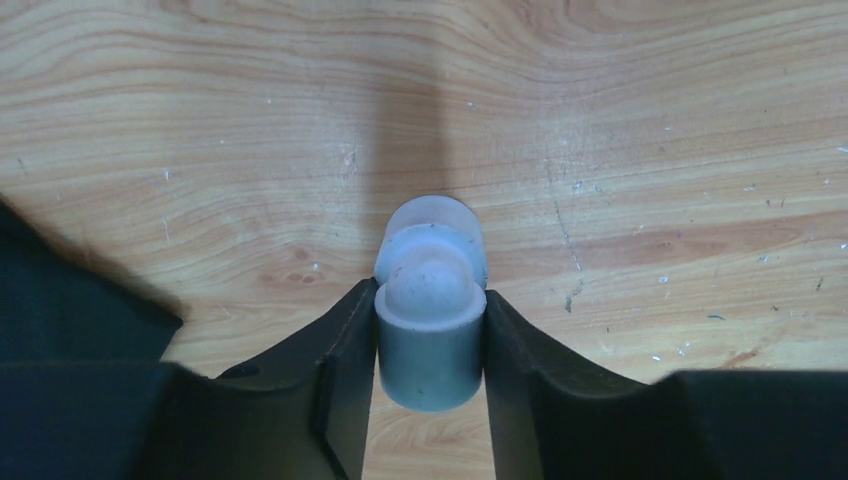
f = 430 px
- Was the camera aimed too far left to have the black cloth at 75,319 centred?
- No.
- Which half of the photo should I crop off to keep the part of the black cloth at 75,319, right or left?
- Right.
